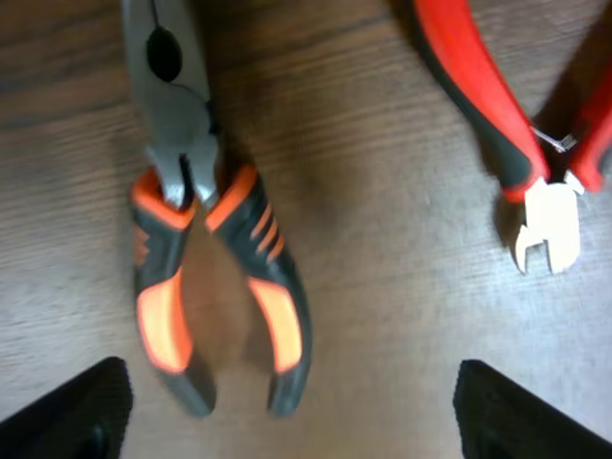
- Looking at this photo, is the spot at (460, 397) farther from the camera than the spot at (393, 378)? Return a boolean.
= False
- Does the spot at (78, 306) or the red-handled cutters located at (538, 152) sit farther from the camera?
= spot at (78, 306)
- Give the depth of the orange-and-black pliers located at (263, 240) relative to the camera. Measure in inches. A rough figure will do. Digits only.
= 4
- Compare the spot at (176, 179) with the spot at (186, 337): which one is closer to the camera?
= spot at (176, 179)
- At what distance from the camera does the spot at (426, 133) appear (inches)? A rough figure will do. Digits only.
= 4
